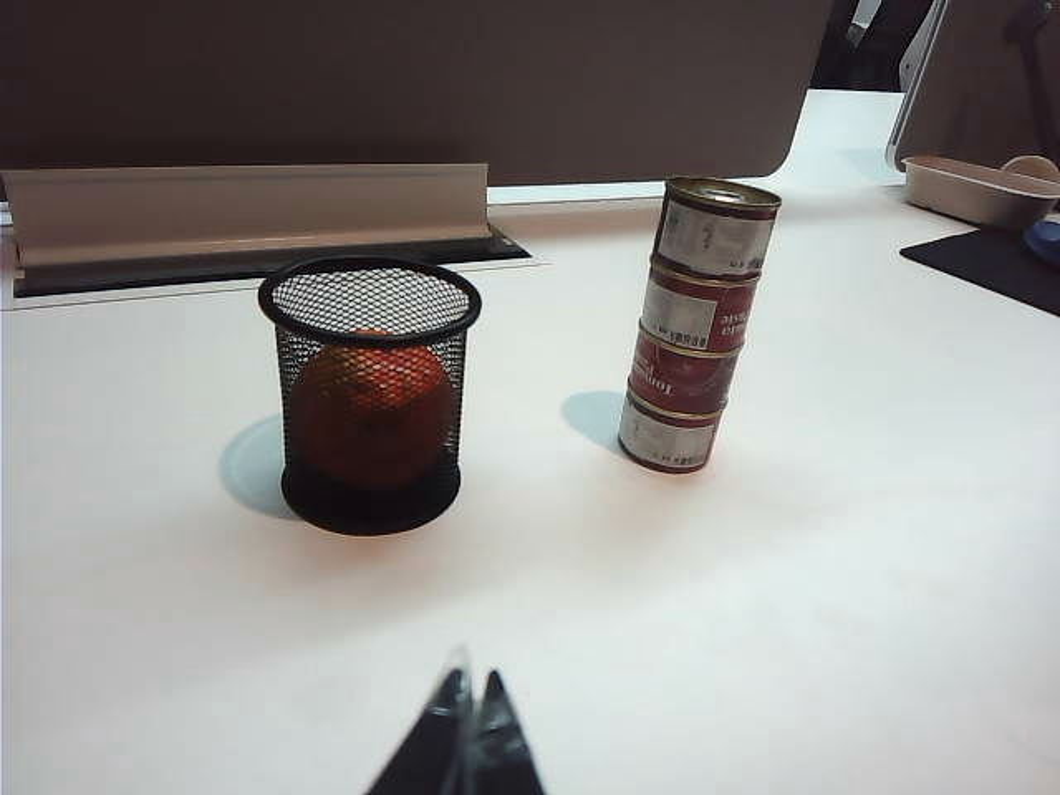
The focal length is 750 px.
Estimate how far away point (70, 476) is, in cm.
34.4
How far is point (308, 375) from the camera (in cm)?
30.5
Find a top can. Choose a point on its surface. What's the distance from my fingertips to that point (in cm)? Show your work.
Where the fingertips would meet: at (470, 700), depth ≈ 9.5 cm
Top can: at (716, 222), depth ≈ 33.3 cm
Forward = object depth - fingertip depth = 33.3 - 9.5 = 23.8 cm
Right of the fingertips ≈ 8.5 cm
Down from the fingertips ≈ -11.6 cm
Distance = √(forward² + right² + down²) = √(23.8² + 8.5² + (-11.6)²) = 27.8 cm
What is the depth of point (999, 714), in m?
0.290
